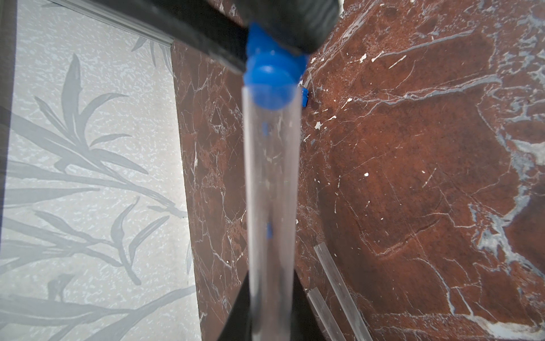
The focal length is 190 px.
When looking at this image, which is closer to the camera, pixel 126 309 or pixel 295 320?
pixel 295 320

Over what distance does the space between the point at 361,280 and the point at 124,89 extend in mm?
764

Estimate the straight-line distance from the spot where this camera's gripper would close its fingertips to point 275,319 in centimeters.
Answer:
3.2

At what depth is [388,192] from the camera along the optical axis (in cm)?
18.9

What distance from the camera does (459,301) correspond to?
15.3 centimetres

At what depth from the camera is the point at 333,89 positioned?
9.13 inches

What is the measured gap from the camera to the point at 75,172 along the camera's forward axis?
0.476 metres

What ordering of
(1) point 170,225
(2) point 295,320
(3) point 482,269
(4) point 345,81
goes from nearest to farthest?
1. (2) point 295,320
2. (3) point 482,269
3. (4) point 345,81
4. (1) point 170,225

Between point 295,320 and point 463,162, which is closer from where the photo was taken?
point 295,320

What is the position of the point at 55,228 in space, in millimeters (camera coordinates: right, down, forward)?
(-487, 125, 428)

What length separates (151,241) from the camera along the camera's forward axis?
53.4 centimetres

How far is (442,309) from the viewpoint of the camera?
0.160m

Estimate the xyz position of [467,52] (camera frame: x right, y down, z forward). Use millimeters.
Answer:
(153, -85, 149)

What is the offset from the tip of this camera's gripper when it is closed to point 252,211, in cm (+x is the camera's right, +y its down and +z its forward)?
(-0.6, -3.8, -3.6)

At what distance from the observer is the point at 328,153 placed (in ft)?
0.777

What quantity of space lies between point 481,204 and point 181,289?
652 millimetres

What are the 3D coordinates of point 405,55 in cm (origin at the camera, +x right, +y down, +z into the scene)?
(12.5, -9.9, 17.9)

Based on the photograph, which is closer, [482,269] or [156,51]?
[482,269]

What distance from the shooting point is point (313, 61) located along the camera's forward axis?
0.252m

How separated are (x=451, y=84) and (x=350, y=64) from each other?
0.096 m

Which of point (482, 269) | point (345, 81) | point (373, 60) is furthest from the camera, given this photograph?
point (345, 81)

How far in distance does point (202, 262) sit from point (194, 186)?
0.621ft

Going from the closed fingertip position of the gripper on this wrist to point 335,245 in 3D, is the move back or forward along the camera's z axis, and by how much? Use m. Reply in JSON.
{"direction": "forward", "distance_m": 0.135}

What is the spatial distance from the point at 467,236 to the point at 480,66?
12.2cm

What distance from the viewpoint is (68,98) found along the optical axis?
19.91 inches

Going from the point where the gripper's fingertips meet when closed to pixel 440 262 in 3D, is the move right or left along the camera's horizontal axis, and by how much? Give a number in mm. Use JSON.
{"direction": "right", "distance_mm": 143}

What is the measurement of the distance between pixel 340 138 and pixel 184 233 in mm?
554
